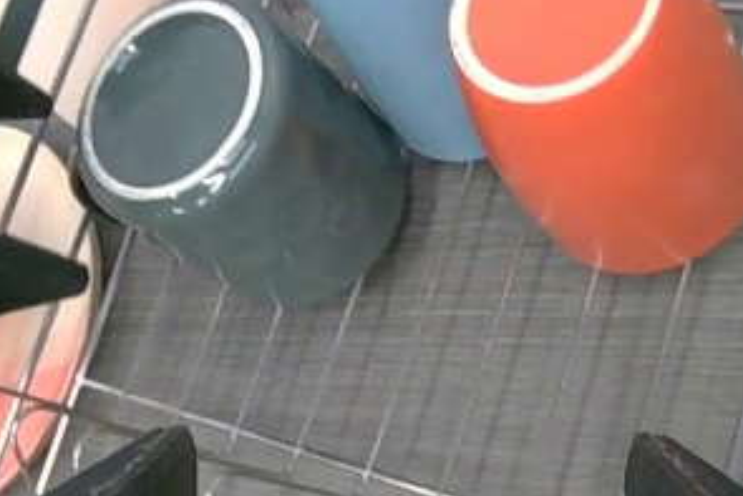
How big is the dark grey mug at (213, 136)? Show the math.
Actual size ≈ 11.3 cm
Opposite edges: (116, 46), (361, 274)
Size in the image = √((361 - 116)² + (274 - 46)²) = 335 px
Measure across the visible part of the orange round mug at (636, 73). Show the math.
Actual size ≈ 6.9 cm
Opposite edges: (484, 138), (730, 34)
Size in the image = √((730 - 484)² + (138 - 34)²) = 267 px
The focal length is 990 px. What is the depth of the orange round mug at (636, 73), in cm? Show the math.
Distance from the camera = focal length × actual size / size in the image = 990 × 6.9 / 267 = 25.6 cm
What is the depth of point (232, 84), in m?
0.31
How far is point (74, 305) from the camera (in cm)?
45.2
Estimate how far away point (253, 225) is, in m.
0.31
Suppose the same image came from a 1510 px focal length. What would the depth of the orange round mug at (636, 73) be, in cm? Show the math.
Distance from the camera = focal length × actual size / size in the image = 1510 × 6.9 / 267 = 39.0 cm
